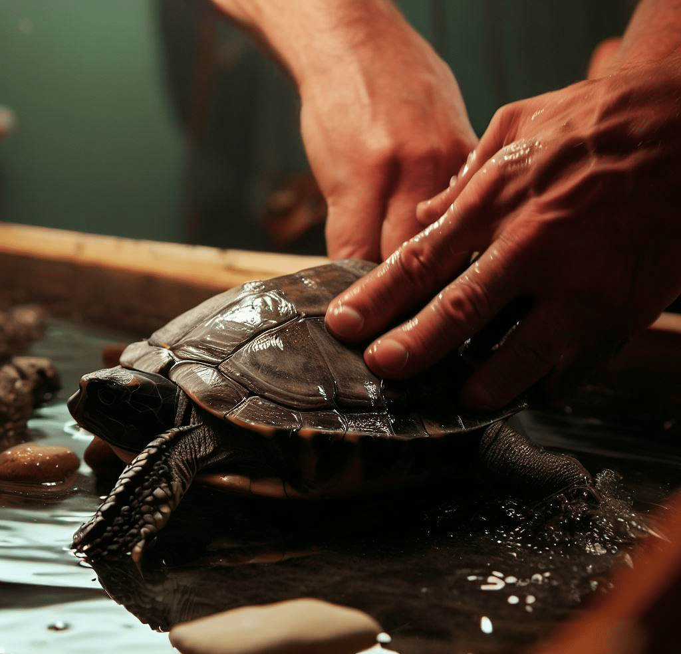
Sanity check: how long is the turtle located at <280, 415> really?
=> roughly 210 mm
